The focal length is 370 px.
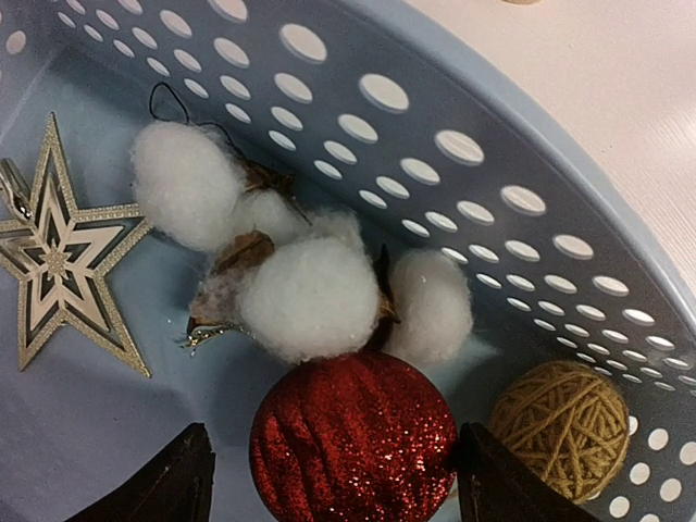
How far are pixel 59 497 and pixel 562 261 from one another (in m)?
0.197

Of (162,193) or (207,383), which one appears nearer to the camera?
(162,193)

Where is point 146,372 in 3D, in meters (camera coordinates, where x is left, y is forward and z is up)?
(0.065, 0.110, -0.040)

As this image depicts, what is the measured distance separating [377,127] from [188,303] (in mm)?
84

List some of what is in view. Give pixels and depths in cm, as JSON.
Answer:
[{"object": "gold star", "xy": [60, 262], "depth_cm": 10.2}, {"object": "twine ball", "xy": [560, 425], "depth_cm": 9.3}, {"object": "red glitter ball", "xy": [353, 436], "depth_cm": 7.9}]

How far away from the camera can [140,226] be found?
104mm

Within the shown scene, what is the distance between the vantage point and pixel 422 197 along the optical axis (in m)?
0.081

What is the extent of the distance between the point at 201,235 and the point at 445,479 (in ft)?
0.289

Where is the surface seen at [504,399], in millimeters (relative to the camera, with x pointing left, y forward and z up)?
(-60, 118, -52)

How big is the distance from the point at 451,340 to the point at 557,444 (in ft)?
0.163

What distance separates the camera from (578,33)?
0.147 m

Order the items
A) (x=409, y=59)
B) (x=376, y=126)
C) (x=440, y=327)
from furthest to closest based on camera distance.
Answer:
(x=440, y=327)
(x=376, y=126)
(x=409, y=59)

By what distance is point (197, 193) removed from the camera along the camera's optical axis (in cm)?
8.6

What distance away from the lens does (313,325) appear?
81mm

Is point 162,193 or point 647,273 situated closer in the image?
point 647,273

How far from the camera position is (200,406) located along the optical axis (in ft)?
0.375

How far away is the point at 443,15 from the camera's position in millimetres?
132

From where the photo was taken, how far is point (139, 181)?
0.085 metres
